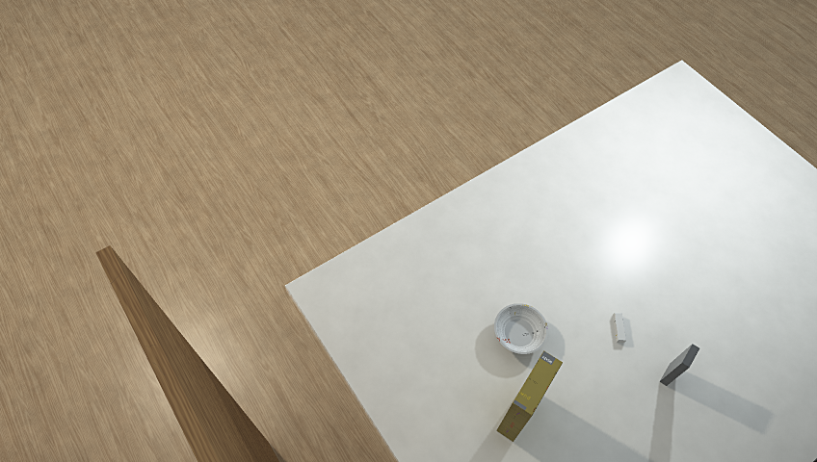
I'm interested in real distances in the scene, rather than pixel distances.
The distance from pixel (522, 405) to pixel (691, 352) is 32.7 cm.
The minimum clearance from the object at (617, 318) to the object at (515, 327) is 13.0 cm.
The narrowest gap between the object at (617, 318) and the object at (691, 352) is 8.3 cm.
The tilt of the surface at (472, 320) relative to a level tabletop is 0 deg.
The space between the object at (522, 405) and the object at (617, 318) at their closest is 17.8 cm.
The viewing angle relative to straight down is 31 deg.
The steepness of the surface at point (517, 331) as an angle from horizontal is 0 deg.
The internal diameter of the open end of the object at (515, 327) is 9.0 cm.
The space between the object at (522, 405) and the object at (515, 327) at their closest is 4.6 cm.
